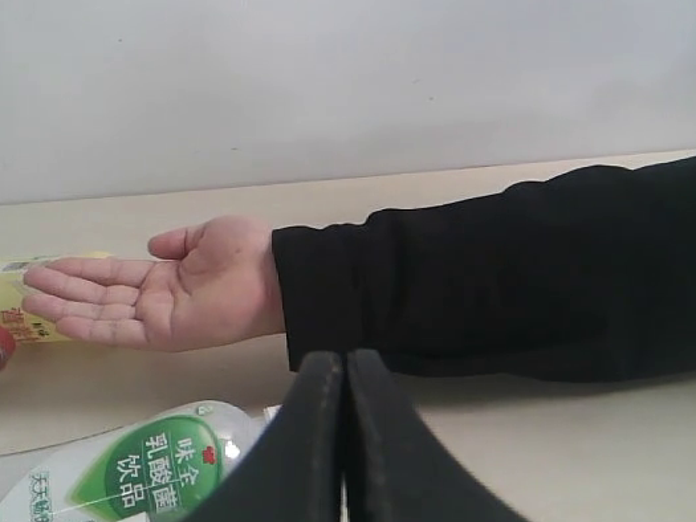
Is the spot at pixel (3, 0) or is the spot at pixel (248, 248) the farther one from the camera? The spot at pixel (3, 0)
What's the depth of the spot at pixel (93, 1) in this frame? Around 58.7 cm
Report the depth value at the green-labelled bottle seen at (113, 476). Around 29.0 cm
